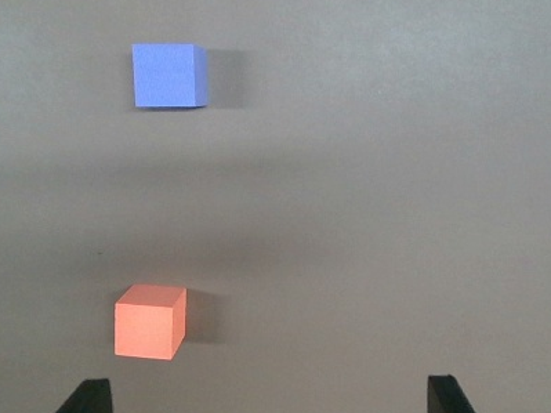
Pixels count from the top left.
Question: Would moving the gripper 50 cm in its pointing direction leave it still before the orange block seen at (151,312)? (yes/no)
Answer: no

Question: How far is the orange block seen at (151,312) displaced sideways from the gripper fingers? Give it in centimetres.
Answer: It comes to 14.9 cm left.

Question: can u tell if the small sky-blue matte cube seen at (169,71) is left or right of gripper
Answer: The small sky-blue matte cube seen at (169,71)? left.

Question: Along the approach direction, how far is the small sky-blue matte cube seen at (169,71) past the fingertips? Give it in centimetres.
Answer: 36.8 cm ahead.

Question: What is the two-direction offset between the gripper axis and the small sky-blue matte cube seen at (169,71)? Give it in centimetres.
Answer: Go 11.7 cm left and 13.4 cm up.

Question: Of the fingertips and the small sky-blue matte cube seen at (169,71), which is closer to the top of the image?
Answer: The small sky-blue matte cube seen at (169,71) is closer to the top edge than the fingertips.

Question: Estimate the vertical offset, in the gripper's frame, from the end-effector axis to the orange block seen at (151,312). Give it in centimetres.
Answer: It's 11.4 cm down.

